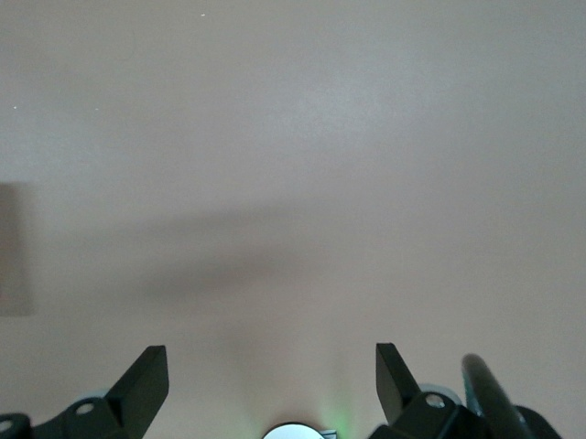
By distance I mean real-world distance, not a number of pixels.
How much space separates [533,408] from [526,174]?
486 mm

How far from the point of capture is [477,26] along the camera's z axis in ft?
1.917

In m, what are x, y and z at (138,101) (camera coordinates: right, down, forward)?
(-0.271, -0.206, 0.608)

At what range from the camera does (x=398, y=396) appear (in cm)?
11.6

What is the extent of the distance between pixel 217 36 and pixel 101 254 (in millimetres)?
447

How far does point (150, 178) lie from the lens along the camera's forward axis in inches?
24.96

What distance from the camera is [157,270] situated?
667 mm

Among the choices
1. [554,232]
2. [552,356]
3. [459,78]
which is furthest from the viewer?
[552,356]

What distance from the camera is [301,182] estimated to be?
2.082 feet

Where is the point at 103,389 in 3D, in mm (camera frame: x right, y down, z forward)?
(-393, 344, 717)

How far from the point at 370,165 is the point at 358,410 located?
19.59 inches

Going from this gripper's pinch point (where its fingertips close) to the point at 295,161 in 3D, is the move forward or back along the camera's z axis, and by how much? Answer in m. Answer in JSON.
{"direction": "forward", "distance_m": 0.464}

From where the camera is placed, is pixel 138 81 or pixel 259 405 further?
pixel 259 405

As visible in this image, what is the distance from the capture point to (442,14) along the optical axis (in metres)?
0.581

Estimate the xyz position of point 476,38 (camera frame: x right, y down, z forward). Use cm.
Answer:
(30.4, -30.6, 58.8)

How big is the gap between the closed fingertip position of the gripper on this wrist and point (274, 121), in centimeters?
50.8

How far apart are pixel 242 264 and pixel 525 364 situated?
23.58 inches

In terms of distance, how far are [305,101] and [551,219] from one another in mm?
501

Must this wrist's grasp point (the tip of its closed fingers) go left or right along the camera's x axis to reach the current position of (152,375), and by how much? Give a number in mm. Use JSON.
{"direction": "left", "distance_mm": 43}

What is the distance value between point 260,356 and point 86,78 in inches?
23.53

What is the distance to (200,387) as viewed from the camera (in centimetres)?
71.5

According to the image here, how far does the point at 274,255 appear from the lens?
2.168 ft

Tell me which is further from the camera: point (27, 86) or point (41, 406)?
point (41, 406)

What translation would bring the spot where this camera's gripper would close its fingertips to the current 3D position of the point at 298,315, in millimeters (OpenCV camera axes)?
(16, 124, 521)

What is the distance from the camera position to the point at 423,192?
2.094 feet

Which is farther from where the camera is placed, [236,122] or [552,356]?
[552,356]

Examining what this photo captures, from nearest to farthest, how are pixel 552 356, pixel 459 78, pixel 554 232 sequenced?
1. pixel 459 78
2. pixel 554 232
3. pixel 552 356
